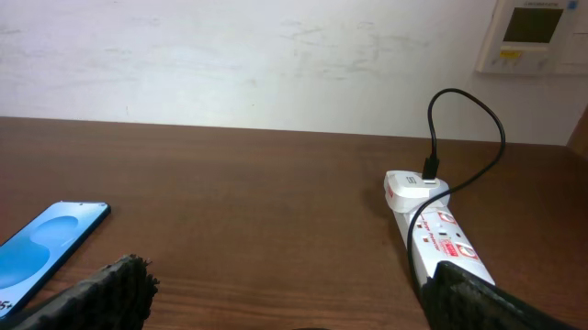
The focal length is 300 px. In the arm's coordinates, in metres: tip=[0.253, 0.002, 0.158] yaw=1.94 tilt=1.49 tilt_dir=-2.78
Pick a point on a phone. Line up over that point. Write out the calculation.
Phone: pixel (35, 251)
Going straight down, the gripper lands: below the picture
Gap right in the picture ≈ -0.260 m
Gap up in the picture ≈ 0.155 m
Picture right, in the arm's axes = (cos(yaw), sin(yaw)) = (cos(1.94), sin(1.94)) = (-0.361, 0.933)
Picture up, in the arm's axes = (-sin(yaw), cos(yaw)) = (-0.933, -0.361)
Move = gap right · picture right + gap up · picture up = -0.260 · (-0.361, 0.933) + 0.155 · (-0.933, -0.361) = (-0.051, -0.299) m
New position = tip + move = (0.253, 0.002) + (-0.051, -0.299) = (0.202, -0.297) m
Distance to move = √((-0.051)² + (-0.299)²) = 0.303 m
Lined up already (within 0.02 m)? 0.303 ≥ 0.02, so no
